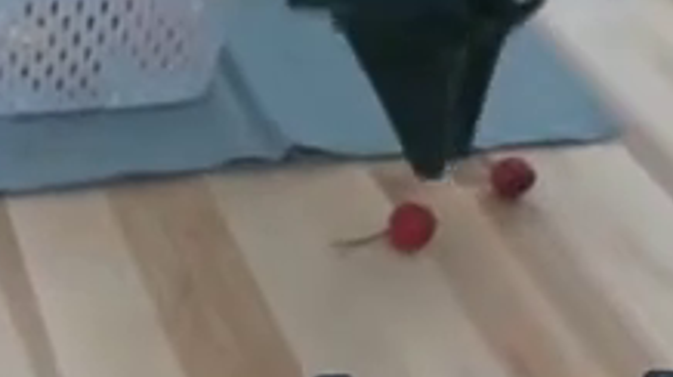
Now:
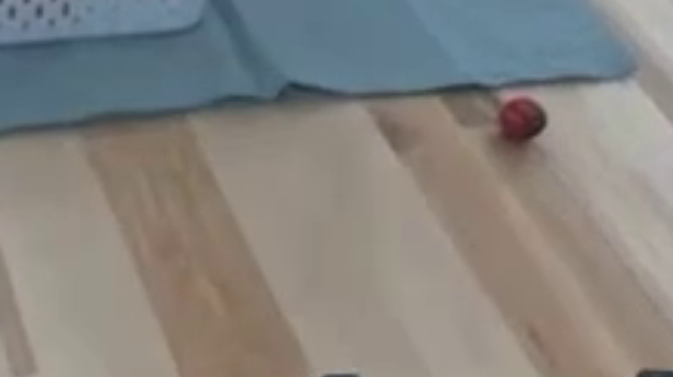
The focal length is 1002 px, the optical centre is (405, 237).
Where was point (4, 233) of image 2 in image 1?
[37, 277]
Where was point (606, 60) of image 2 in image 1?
[592, 124]
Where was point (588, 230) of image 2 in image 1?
[574, 275]
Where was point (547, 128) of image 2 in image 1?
[536, 185]
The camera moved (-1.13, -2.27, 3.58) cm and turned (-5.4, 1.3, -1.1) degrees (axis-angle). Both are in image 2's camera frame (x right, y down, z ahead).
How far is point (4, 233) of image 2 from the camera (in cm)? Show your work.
Match in image 1: (37, 277)
Lens distortion: small
Corrected for the turn = (37, 277) rotated by (5.4, -1.3, 1.1) degrees = (11, 175)
Shift in y = 175 - 233 = -58 px
Pixels from centre = 175 - 237 = -62 px
Depth = (focal length * move down - pixels from centre * move ahead) / shift = (1002 * (-2.27) - (-62) * 3.58) / (-58) = (-2274.54 - (-221.96)) / (-58) = -2052.58 / (-58) = 35.4 cm
